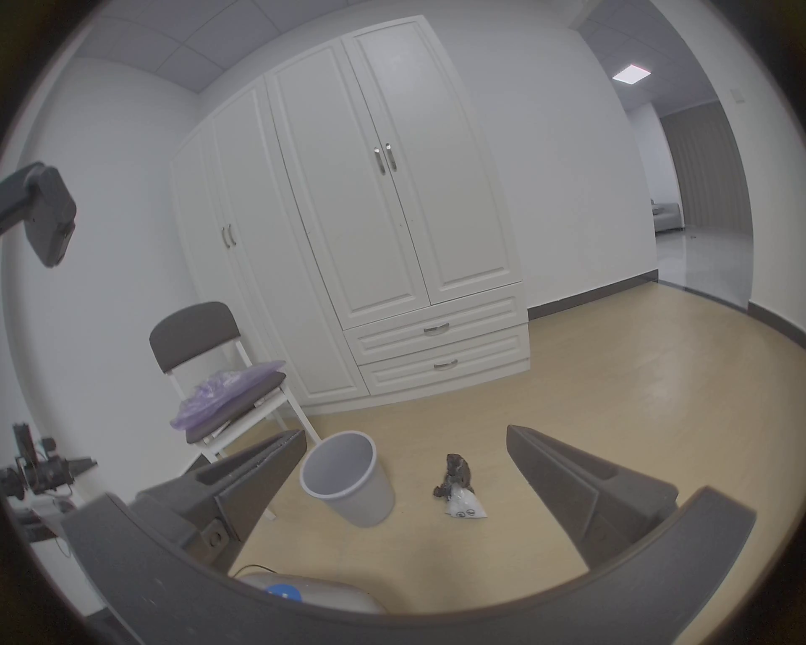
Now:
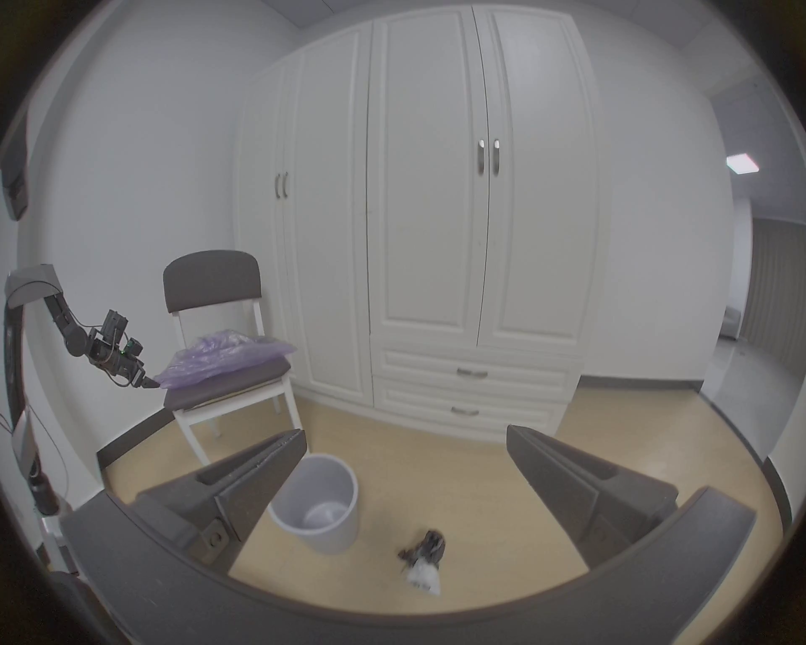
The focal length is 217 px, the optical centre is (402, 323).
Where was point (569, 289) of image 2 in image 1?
[484, 233]
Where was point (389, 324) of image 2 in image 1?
[355, 315]
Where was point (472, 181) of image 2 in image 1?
[379, 180]
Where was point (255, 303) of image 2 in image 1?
[236, 342]
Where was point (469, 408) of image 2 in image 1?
[448, 360]
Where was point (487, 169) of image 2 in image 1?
[387, 168]
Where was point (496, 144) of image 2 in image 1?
[388, 146]
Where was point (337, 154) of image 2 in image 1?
[268, 194]
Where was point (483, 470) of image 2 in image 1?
[481, 406]
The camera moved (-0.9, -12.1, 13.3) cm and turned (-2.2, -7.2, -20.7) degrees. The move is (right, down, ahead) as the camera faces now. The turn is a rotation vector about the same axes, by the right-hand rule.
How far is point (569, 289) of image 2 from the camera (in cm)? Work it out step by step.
In image 1: (484, 233)
Lens distortion: too large to triangulate
Depth ≈ 57.8 cm
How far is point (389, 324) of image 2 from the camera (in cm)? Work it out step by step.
In image 1: (355, 315)
Lens distortion: small
Without the rotation = (355, 315) rotated by (2.2, 7.2, 20.7) degrees = (389, 296)
Parallax in y = 296 − 324 = -28 px
Pixels from centre = 296 − 323 = -27 px
Depth = (focal length × move down − pixels from centre × move ahead) / parallax = (217 × (-12.1) − (-27) × 13.3) / (-28) = (-2625.7 − (-359.1)) / (-28) = -2266.6 / (-28) = 81.0 cm
